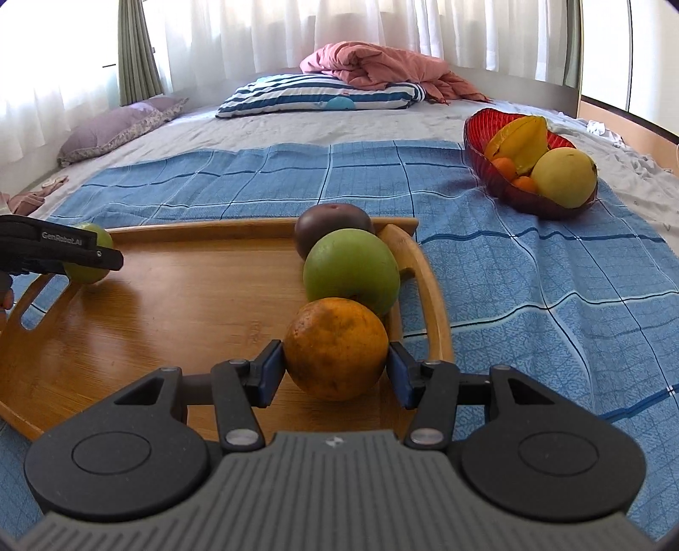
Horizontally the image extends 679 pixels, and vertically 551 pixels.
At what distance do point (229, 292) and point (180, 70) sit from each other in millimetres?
1708

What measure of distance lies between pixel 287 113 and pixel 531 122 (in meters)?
0.793

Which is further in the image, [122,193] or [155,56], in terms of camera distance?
[155,56]

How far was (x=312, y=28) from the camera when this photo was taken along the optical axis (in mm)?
1194

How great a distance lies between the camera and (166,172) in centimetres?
49.4

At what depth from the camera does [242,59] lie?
1291mm

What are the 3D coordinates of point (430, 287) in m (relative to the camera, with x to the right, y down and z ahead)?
(0.058, 0.010, 0.189)

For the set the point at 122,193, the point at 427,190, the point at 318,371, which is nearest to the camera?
the point at 318,371

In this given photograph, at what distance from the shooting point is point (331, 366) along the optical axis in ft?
0.389

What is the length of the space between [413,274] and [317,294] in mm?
71

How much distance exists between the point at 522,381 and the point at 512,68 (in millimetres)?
1734

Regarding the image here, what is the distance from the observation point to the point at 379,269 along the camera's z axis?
0.591 feet

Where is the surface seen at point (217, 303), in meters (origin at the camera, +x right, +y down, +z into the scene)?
(-0.090, 0.026, 0.231)

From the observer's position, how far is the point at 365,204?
357 millimetres

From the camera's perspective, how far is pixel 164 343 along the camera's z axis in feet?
0.659

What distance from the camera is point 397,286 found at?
0.614 ft

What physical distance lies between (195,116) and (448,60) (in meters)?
1.214

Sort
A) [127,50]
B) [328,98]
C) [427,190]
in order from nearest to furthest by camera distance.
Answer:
[427,190]
[328,98]
[127,50]

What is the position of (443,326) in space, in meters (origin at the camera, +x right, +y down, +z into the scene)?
(0.059, 0.030, 0.163)

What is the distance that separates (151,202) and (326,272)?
352 millimetres

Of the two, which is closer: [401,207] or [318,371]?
[318,371]

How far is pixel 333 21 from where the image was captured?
116.6 centimetres
